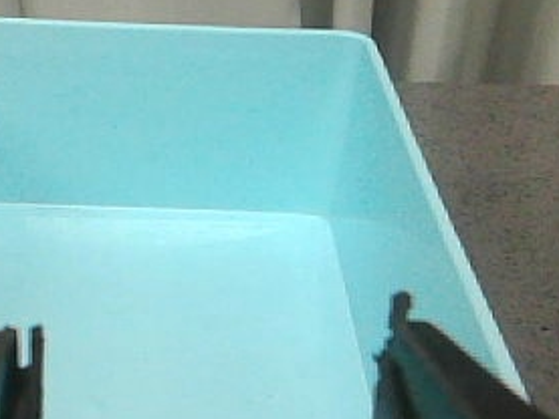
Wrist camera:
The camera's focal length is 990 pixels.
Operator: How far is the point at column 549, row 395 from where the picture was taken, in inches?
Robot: approx. 16.2 inches
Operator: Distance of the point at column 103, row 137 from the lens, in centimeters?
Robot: approx. 48.3 centimeters
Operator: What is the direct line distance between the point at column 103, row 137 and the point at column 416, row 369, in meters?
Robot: approx. 0.394 meters
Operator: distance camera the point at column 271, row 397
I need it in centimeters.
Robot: approx. 39.4 centimeters
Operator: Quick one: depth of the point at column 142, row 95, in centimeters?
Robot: approx. 47.2 centimeters
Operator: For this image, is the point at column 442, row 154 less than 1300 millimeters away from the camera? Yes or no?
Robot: yes
